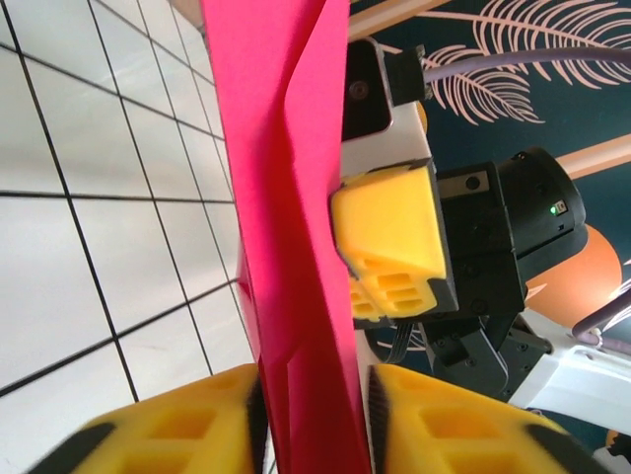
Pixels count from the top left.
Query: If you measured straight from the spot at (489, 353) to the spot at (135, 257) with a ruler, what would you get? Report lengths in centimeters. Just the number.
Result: 26.4
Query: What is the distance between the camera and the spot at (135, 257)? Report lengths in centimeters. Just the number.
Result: 30.8
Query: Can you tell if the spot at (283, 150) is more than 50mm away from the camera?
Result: yes
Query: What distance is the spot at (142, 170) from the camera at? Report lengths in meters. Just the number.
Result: 0.355
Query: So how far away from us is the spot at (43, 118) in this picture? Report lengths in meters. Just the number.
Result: 0.260
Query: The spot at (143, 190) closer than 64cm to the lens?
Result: yes
